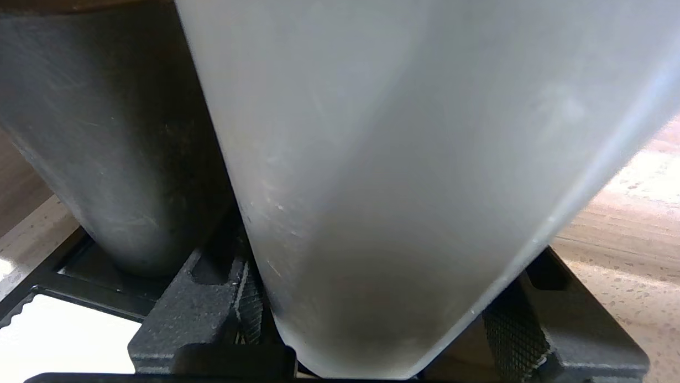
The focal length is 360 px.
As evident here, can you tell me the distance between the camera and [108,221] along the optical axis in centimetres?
12.9

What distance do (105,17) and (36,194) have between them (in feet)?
0.570

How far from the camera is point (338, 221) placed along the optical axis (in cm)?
5.7

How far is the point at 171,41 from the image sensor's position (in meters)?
0.096

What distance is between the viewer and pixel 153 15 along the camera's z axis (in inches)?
3.49

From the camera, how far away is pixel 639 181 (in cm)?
17.8

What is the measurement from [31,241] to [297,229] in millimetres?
209

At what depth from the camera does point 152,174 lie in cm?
12.0

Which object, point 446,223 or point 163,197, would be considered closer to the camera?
point 446,223

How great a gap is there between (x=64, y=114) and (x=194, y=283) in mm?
61

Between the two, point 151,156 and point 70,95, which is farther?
point 151,156

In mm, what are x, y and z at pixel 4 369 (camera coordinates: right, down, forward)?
(-119, 63, 125)

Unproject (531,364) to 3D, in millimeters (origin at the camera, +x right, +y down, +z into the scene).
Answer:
(40, 37, 75)

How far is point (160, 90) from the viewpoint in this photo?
103 mm

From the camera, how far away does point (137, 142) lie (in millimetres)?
109

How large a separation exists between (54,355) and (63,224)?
101mm

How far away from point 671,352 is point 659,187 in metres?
0.106

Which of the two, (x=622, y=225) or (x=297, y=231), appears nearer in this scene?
(x=297, y=231)

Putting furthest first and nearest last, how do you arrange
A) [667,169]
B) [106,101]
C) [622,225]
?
[622,225] → [667,169] → [106,101]

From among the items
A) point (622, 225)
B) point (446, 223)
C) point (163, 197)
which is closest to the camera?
point (446, 223)

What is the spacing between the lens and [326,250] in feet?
0.205

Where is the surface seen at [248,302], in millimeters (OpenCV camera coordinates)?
(-22, 26, 85)
